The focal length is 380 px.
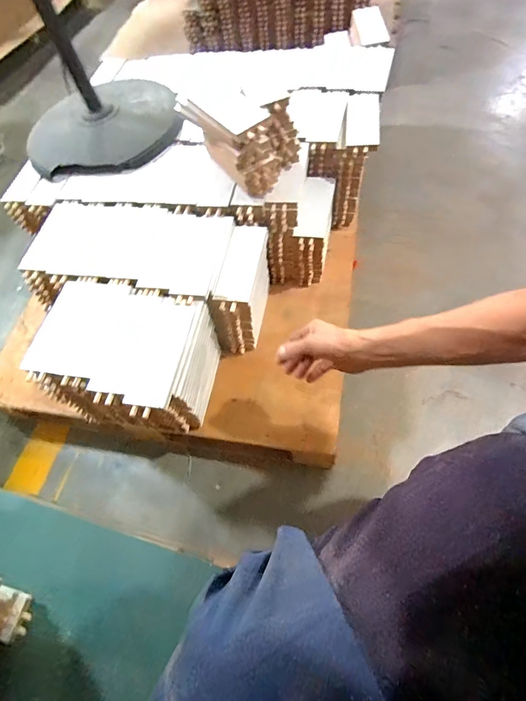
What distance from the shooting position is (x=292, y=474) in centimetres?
81.4

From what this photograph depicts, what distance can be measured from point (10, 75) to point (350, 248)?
77.62 inches

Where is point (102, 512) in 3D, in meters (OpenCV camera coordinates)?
(-0.352, 0.355, 0.829)

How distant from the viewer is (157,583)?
0.70 meters

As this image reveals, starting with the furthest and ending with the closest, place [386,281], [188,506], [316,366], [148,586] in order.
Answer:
[386,281] → [188,506] → [148,586] → [316,366]

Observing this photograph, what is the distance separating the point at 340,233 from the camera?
995 millimetres

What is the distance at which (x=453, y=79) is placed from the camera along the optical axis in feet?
4.61

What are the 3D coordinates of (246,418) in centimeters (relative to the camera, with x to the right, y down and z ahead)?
(-3.4, 13.8, 76.7)

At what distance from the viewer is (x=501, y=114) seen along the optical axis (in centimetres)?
133.3

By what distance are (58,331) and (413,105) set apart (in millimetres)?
1414

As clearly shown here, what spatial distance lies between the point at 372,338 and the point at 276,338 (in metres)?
0.40

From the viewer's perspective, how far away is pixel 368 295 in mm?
1006

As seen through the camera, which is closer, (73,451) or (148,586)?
(148,586)

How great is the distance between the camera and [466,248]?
1094mm

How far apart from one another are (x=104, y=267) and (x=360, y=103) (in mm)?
673

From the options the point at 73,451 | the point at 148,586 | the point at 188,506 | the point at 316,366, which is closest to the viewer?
the point at 316,366

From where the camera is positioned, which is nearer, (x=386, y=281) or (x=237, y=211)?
(x=237, y=211)

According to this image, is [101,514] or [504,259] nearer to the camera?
[101,514]

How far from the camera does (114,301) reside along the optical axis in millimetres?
664

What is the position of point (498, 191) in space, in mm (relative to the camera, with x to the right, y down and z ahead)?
(747, -506, 1203)

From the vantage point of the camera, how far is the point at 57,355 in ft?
2.03

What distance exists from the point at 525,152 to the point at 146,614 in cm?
166.5

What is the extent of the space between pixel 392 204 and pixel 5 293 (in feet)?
4.06
